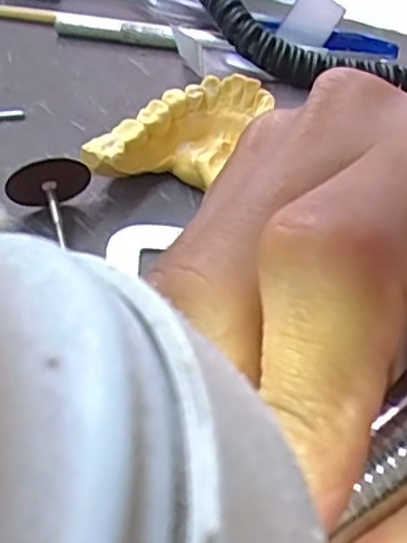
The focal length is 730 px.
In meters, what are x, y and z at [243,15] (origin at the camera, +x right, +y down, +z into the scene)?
(0.016, -0.103, 0.286)

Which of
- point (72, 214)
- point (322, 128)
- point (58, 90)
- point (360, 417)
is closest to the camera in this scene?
point (360, 417)

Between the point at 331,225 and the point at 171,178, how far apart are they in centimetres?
15.9

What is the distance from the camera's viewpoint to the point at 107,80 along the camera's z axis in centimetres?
28.6

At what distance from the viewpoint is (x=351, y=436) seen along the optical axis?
97 mm

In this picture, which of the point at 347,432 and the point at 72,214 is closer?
the point at 347,432

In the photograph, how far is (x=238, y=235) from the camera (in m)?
0.111

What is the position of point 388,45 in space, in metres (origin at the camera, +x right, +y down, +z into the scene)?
(0.077, -0.094, 0.294)

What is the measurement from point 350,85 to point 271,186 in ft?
0.096

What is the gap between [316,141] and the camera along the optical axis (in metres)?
0.124

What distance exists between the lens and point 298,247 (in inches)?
3.65

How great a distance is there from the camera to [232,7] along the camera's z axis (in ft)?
0.944

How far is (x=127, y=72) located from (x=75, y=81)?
0.071 feet

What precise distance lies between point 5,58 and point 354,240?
0.789ft

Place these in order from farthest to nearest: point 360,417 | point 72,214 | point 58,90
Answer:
1. point 58,90
2. point 72,214
3. point 360,417

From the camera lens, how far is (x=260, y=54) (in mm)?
286

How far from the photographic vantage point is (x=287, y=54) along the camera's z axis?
0.281 metres

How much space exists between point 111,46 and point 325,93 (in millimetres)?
192

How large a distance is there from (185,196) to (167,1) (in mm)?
120

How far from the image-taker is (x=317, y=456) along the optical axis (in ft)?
0.318

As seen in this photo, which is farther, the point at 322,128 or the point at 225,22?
the point at 225,22

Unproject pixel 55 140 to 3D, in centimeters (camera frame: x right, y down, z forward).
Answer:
(-5.3, -4.7, 26.1)

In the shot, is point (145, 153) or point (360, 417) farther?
point (145, 153)
